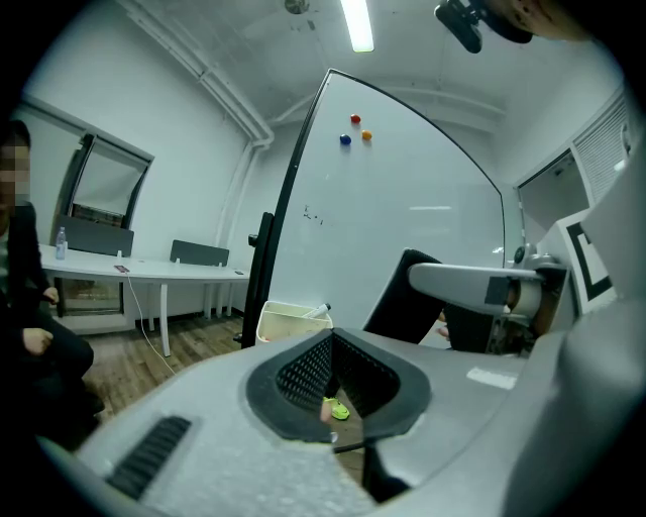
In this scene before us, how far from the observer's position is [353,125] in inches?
12.93

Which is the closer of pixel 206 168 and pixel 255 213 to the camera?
pixel 206 168

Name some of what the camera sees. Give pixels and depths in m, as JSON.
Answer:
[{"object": "box", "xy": [287, 321], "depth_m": 0.242}]

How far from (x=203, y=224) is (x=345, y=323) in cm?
219.8

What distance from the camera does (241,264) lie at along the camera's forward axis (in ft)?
6.904

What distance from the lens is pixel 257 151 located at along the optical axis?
6.906ft

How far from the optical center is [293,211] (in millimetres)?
294

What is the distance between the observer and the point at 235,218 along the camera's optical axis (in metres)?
2.087

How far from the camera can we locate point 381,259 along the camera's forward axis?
1.115 feet

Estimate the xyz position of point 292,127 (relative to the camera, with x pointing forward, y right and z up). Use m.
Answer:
(2.137, -0.589, 2.234)

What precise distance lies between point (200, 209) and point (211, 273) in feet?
2.840

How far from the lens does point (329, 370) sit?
3.70 inches

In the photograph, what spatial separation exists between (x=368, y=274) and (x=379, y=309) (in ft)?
0.663

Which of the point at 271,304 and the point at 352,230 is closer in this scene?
the point at 271,304

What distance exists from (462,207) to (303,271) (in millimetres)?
606

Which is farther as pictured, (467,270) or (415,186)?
(415,186)

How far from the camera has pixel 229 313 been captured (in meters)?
2.142

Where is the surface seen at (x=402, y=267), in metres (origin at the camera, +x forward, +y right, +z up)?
(0.130, 0.069, -0.009)
